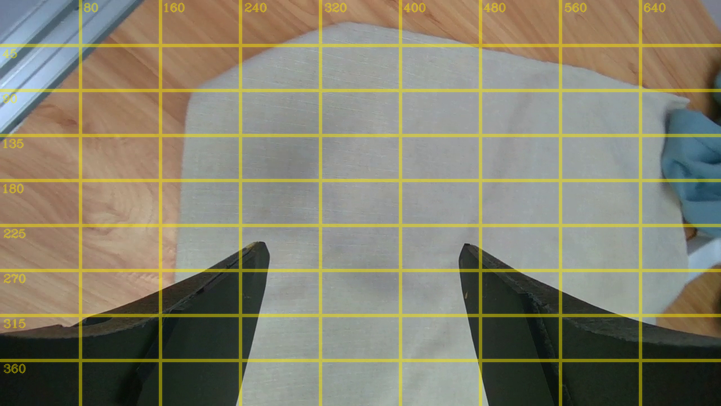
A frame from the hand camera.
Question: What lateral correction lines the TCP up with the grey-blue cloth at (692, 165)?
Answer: right by 33.6 cm

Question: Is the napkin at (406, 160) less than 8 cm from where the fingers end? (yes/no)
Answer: no

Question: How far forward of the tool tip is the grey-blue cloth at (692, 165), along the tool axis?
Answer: about 19.3 cm

